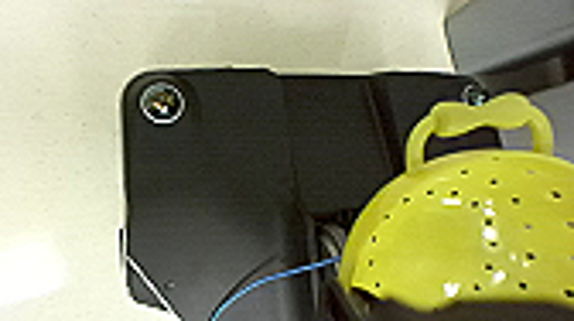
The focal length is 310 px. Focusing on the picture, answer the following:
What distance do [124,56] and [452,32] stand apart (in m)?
0.886

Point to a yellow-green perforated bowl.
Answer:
[480,230]

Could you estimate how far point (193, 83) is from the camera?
1.430 feet

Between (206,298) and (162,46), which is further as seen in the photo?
(162,46)

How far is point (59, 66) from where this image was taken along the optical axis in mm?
649

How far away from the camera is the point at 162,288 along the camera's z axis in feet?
1.246

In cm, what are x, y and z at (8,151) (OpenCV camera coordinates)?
(-55.0, -1.7, 61.2)

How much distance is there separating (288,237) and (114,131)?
0.475 meters

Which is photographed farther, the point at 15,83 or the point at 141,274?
the point at 15,83

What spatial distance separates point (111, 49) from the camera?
2.225 ft

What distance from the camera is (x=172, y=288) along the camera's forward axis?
15.04 inches

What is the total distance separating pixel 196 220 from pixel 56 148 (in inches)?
16.99

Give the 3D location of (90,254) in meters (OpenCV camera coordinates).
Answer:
(-0.397, 0.190, 0.627)

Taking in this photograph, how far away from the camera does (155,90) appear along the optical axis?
0.413 metres

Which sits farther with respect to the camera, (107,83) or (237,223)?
(107,83)

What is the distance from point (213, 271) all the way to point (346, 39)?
713 millimetres

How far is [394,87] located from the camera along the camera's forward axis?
0.537m

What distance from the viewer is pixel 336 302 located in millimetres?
132
